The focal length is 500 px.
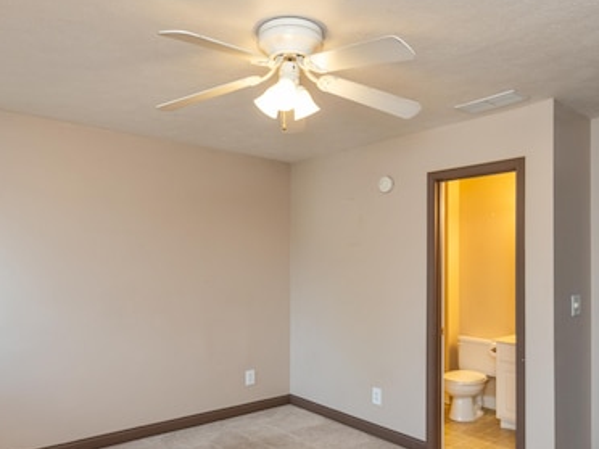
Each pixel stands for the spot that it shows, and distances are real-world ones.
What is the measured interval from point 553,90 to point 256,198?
270 centimetres

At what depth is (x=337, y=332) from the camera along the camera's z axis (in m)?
4.41

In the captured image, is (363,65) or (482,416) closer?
(363,65)

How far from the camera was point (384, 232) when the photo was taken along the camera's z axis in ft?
13.3

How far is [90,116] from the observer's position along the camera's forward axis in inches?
140

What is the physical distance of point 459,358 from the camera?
15.6ft

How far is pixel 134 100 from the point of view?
3.19m

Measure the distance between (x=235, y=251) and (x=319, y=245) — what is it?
0.77 meters

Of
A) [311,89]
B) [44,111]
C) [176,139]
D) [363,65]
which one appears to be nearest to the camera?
[363,65]

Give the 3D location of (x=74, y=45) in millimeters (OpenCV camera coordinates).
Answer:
(-1025, -813, 2408)

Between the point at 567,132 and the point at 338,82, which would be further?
the point at 567,132

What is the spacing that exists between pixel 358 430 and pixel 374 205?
1.89 meters

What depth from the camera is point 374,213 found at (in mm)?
4138

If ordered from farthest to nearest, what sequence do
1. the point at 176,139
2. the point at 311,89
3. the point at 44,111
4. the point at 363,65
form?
1. the point at 176,139
2. the point at 44,111
3. the point at 311,89
4. the point at 363,65

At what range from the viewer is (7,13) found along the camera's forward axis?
2.12 m

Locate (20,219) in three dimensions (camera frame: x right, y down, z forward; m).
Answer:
(-1.90, -0.02, 3.52)

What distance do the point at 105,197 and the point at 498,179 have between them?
345 centimetres

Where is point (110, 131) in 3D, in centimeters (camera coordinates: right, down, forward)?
(-142, -70, 392)

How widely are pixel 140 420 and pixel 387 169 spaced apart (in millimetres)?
2807

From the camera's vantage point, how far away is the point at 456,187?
16.1ft

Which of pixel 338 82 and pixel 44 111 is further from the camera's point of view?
pixel 44 111

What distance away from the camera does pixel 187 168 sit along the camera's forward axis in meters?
4.33

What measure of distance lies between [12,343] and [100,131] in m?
1.64
